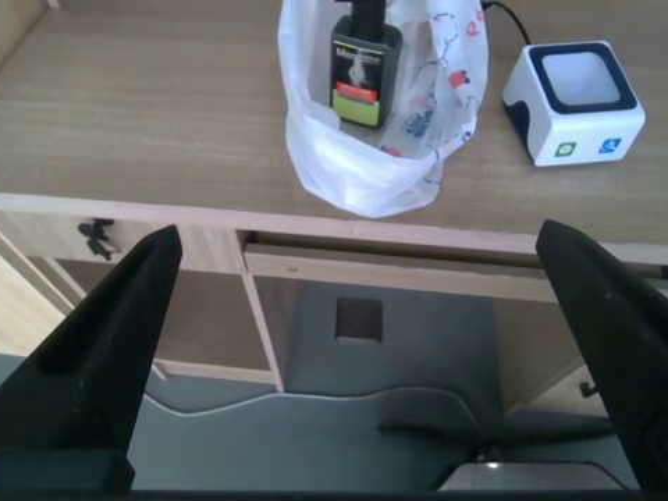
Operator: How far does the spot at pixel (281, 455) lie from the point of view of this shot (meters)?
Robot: ~0.997 meters.
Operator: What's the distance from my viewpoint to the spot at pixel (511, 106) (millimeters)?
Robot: ~512 millimeters.
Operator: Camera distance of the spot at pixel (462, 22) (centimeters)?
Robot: ~49.7 centimeters.
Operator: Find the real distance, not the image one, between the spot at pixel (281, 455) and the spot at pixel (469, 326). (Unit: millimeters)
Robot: ~552 millimeters.
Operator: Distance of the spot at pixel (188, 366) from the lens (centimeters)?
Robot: ~100.0 centimeters.
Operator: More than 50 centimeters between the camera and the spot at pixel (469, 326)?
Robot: Yes.
